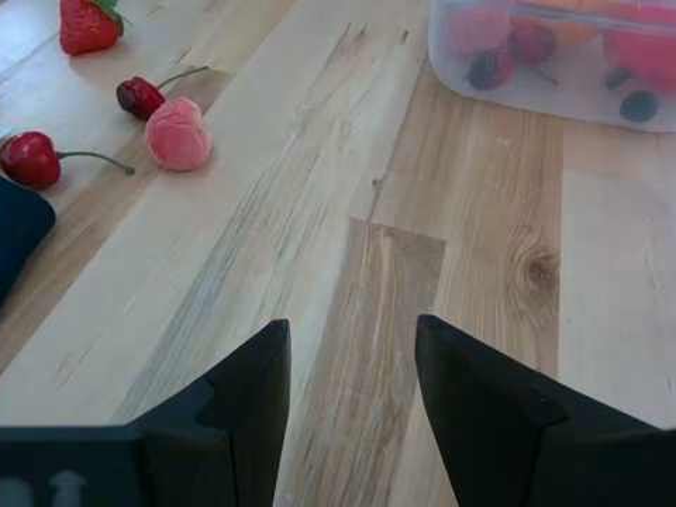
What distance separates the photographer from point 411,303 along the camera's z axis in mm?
169

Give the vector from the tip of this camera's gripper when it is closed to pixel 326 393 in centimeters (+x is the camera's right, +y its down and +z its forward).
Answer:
(-0.7, 2.5, 3.6)

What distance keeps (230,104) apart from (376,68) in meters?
0.088

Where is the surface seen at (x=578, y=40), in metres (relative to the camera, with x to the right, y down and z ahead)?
(0.105, -0.094, 0.207)

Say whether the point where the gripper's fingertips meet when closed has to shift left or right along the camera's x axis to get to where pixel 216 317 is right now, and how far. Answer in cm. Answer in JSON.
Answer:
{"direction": "left", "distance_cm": 4.7}

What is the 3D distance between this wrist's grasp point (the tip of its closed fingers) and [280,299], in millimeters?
62

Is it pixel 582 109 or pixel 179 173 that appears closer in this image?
pixel 179 173

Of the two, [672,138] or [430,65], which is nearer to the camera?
[672,138]

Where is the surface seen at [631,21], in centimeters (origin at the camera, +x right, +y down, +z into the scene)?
(11.8, -9.3, 19.1)

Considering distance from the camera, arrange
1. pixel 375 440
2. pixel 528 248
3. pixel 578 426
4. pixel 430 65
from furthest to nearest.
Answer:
1. pixel 430 65
2. pixel 528 248
3. pixel 375 440
4. pixel 578 426

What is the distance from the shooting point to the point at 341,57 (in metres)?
0.272

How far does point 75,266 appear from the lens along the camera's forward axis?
170 mm

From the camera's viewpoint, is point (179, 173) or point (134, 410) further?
point (179, 173)

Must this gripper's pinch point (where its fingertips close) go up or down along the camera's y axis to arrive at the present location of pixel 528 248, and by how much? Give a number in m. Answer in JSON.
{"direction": "up", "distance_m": 0.022}

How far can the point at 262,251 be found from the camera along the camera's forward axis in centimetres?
18.0

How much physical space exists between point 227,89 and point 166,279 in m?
0.127

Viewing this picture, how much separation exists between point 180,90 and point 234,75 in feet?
0.105

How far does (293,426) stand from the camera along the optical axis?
13.9 centimetres

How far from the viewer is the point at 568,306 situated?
6.74 inches

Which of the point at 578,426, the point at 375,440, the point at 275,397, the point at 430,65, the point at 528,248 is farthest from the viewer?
the point at 430,65

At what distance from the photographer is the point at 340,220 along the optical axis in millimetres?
192

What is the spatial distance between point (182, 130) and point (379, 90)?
11.2 centimetres

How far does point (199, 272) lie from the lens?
0.564 ft

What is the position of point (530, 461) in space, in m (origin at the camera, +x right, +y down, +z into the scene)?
(0.026, 0.028, 0.062)

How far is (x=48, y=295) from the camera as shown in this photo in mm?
162

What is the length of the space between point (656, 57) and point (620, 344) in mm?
136

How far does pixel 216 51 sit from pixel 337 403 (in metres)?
0.224
